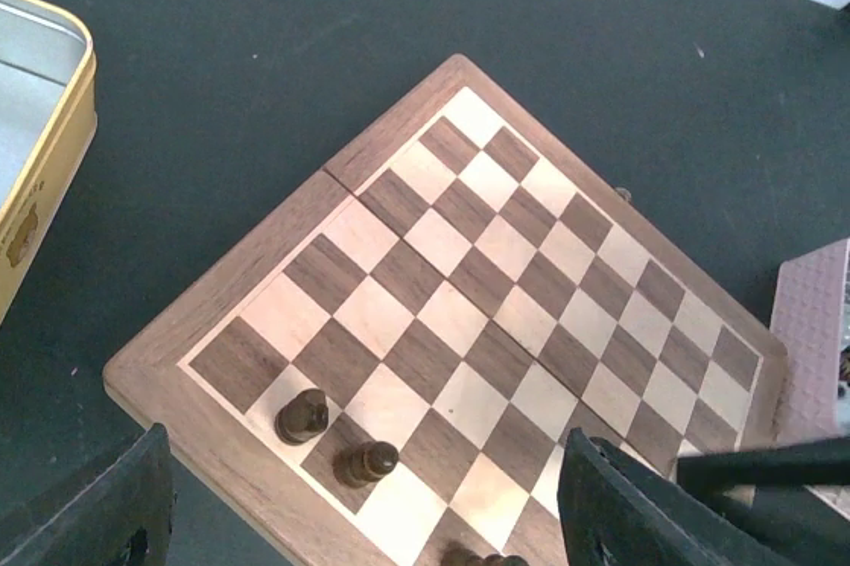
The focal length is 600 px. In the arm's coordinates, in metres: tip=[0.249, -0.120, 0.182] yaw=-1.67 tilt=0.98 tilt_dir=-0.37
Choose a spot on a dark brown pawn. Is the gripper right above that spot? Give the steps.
Dark brown pawn: at (368, 463)
Where the gripper would land: (210, 528)
Gap right in the image ≈ 0.046 m
Gap up in the image ≈ 0.021 m
Image right, in the arm's axes = (cos(yaw), sin(yaw)) = (cos(-1.67), sin(-1.67)) = (-0.099, -0.995)
Image up, in the arm's axes = (-sin(yaw), cos(yaw)) = (0.995, -0.099)
Move = gap right * image right + gap up * image up = 0.046 * (-0.099, -0.995) + 0.021 * (0.995, -0.099) = (0.016, -0.048) m
Target = tip + move = (0.249, -0.120) + (0.016, -0.048) = (0.265, -0.168) m
Length of the move = sqrt(0.016^2 + (-0.048)^2) = 0.051 m
Lined up (within 0.02 m)? 0.051 >= 0.02, so no
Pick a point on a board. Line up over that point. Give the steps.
Board: at (476, 302)
Where the gripper would land: (210, 528)
Gap right in the image ≈ 0.115 m
Gap up in the image ≈ 0.109 m
Image right, in the arm's axes = (cos(yaw), sin(yaw)) = (cos(-1.67), sin(-1.67)) = (-0.099, -0.995)
Image up, in the arm's axes = (-sin(yaw), cos(yaw)) = (0.995, -0.099)
Move = gap right * image right + gap up * image up = 0.115 * (-0.099, -0.995) + 0.109 * (0.995, -0.099) = (0.097, -0.125) m
Target = tip + move = (0.249, -0.120) + (0.097, -0.125) = (0.346, -0.245) m
Length of the move = sqrt(0.097^2 + (-0.125)^2) = 0.158 m
Lined up before moving (within 0.02 m)? 0.158 >= 0.02, so no
